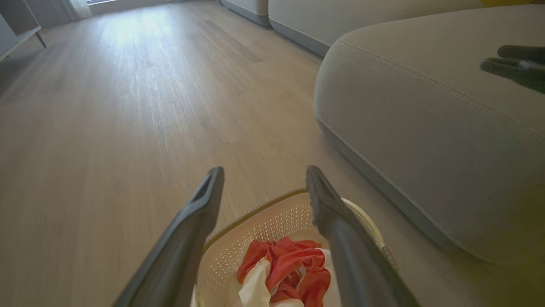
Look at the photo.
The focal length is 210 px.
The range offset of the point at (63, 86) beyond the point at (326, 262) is 75.4 cm.
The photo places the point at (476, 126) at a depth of 29.6 cm.
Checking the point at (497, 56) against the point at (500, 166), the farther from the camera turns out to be the point at (497, 56).
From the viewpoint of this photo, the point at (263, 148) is 70.8 cm away.
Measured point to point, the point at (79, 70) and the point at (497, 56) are 182.9 cm apart.
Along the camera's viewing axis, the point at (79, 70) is 123.3 cm out.
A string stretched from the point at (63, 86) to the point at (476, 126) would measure 166.2 cm.
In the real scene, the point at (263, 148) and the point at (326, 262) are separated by 43.3 cm, point to point.
